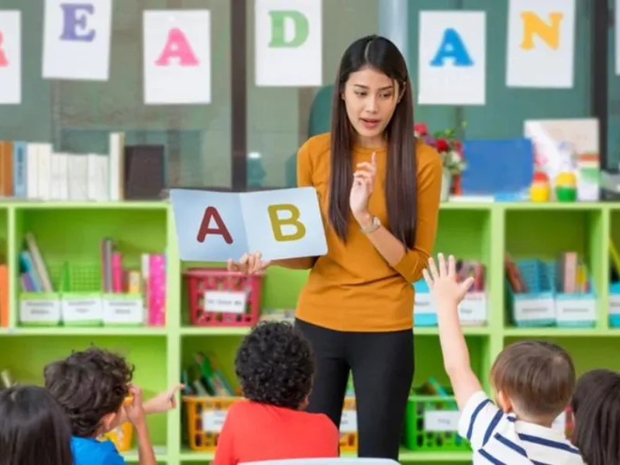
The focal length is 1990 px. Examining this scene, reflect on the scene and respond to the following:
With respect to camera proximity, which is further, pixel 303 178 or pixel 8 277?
pixel 8 277

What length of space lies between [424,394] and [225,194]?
2.72 metres

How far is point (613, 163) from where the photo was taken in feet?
24.8

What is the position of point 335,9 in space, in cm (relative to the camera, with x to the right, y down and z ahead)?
(10, -85, 757)

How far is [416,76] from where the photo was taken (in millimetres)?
7487

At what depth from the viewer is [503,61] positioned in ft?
24.8

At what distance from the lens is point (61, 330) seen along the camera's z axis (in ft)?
23.0

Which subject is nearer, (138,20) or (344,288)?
(344,288)

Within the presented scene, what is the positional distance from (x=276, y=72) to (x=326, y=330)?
2.66 m

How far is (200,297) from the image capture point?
723 centimetres

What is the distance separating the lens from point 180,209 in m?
4.84

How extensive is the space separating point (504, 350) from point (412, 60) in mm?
3605

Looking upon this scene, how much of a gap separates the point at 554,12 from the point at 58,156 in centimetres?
192

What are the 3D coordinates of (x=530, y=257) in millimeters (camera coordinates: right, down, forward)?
(842, 96, 7613)

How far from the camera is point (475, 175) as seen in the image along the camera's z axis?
289 inches

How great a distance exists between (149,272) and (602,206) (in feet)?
5.36

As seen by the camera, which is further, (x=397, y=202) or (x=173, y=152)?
(x=173, y=152)

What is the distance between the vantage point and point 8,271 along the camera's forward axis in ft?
23.1

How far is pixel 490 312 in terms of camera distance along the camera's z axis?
7.18 m

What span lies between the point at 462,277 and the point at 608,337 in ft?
2.27

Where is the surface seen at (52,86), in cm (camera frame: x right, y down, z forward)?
(-97, -55, 748)
